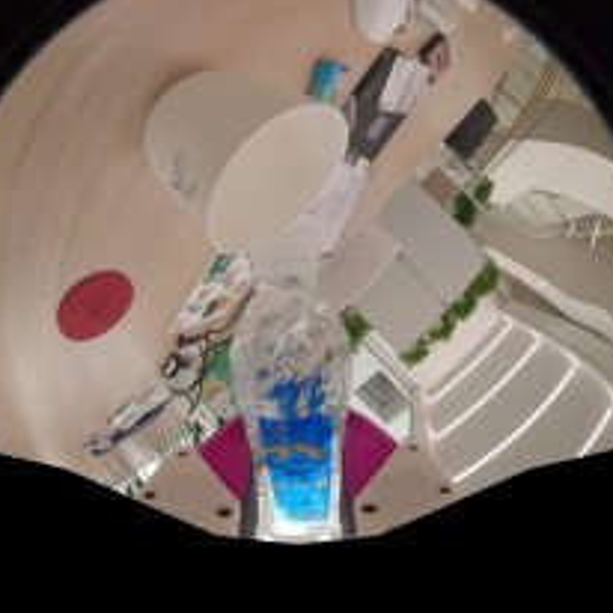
- camera depth of the spot at 310,117: 4.4 in
- camera depth of the spot at 415,153: 22.8 in
- camera depth of the spot at 138,355: 12.8 in
